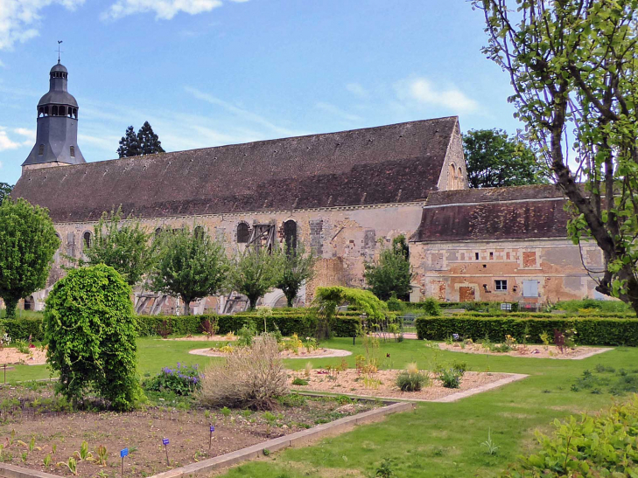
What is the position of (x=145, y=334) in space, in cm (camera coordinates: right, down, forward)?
(-602, 331, 2293)

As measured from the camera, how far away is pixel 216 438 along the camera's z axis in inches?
291

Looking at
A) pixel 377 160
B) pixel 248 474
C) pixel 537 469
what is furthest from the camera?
pixel 377 160

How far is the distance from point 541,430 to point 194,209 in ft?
114

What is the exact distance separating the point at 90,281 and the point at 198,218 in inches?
1241

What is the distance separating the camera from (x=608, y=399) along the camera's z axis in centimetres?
965

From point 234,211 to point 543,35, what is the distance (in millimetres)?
33744

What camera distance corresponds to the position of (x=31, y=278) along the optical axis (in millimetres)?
25898

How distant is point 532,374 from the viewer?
12935 mm

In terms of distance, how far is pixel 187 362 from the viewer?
15080 millimetres

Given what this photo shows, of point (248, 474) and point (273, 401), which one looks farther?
point (273, 401)

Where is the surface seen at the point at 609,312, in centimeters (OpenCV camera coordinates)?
(997, 252, 2265)

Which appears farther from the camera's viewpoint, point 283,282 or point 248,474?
point 283,282

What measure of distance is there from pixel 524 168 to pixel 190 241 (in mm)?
27364

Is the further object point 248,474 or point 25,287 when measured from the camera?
point 25,287

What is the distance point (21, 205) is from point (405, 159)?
20.1 m

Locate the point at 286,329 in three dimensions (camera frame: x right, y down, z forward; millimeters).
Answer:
(-1116, 3139, 22766)

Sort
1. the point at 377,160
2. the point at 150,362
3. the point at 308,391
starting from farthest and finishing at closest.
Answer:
1. the point at 377,160
2. the point at 150,362
3. the point at 308,391

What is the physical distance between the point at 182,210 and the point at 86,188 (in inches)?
391

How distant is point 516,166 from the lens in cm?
4630

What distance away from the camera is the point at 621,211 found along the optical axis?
5.85 meters

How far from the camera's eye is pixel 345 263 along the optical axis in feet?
120

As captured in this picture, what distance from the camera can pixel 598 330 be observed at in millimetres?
18698
